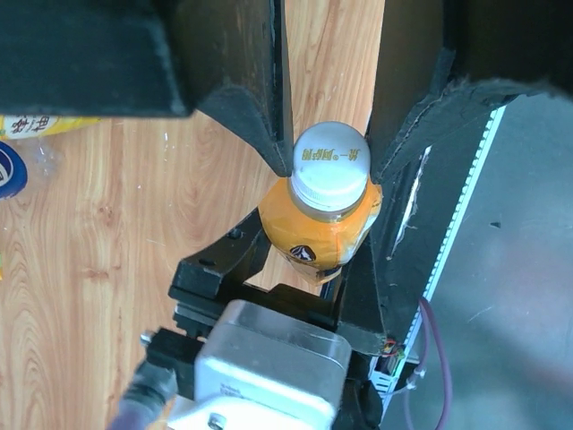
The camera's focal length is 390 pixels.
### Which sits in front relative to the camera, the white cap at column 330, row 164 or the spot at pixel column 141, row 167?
white cap at column 330, row 164

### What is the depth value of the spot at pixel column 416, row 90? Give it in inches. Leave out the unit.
3

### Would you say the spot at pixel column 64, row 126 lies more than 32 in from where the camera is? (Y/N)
N

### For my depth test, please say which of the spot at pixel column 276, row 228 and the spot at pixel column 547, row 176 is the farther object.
spot at pixel column 547, row 176

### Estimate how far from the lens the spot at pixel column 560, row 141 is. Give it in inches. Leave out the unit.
15

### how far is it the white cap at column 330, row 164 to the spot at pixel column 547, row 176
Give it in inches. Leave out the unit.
15

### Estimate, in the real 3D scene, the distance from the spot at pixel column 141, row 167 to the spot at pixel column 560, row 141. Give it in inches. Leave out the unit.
18

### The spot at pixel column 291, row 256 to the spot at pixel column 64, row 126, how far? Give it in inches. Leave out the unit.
11

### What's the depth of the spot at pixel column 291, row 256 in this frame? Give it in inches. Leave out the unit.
7

